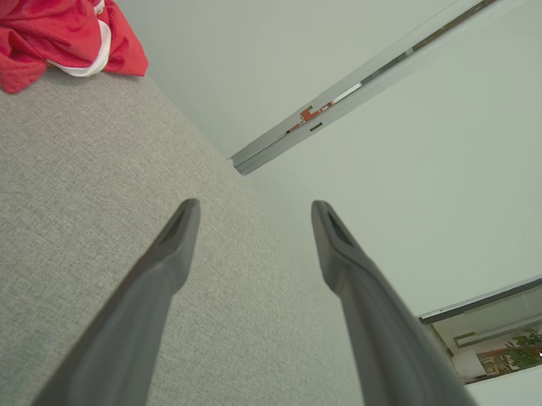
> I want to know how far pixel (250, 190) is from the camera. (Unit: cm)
47.2
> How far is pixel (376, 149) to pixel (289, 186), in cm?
25.8
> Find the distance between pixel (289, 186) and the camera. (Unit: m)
0.832
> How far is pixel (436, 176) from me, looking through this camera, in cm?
81.0
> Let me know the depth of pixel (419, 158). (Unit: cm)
77.6
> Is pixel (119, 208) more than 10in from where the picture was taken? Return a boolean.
False
